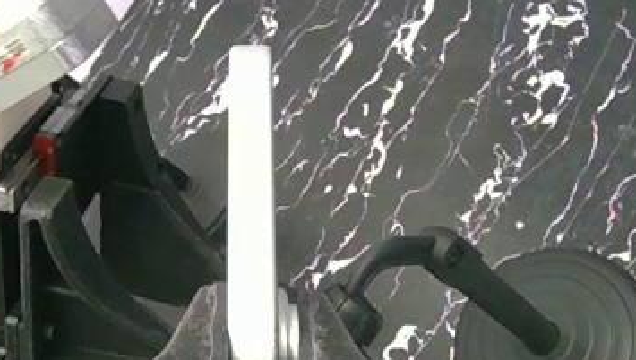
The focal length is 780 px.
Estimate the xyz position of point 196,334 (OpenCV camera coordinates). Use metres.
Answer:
(-0.018, 0.023, 0.115)

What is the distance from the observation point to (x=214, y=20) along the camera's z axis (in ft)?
2.52

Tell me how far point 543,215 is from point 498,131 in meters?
0.07

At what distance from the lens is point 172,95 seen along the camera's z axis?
2.463ft

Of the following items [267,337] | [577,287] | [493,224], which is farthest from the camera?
[493,224]

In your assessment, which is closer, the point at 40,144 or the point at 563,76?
the point at 40,144

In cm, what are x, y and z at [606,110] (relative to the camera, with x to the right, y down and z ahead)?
(17.5, -4.2, 48.4)

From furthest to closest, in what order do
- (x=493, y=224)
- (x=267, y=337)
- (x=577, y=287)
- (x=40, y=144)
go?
(x=493, y=224) > (x=577, y=287) > (x=40, y=144) > (x=267, y=337)

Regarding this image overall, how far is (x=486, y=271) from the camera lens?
0.35 meters

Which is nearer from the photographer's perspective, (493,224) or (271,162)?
(271,162)

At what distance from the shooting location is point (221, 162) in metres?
0.64

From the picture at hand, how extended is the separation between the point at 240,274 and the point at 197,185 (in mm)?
532

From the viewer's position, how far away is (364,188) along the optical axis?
56.4 cm

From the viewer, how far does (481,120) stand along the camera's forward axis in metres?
0.53

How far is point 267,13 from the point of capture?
0.72 meters

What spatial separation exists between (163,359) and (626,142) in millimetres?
418

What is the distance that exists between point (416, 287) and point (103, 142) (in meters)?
0.25

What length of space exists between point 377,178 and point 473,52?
113 millimetres

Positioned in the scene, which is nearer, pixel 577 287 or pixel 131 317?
pixel 131 317

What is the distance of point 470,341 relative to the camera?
455mm

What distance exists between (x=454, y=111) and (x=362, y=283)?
274 millimetres

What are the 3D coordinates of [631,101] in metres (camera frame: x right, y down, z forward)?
(0.188, -0.047, 0.478)

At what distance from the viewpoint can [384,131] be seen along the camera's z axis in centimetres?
57.8
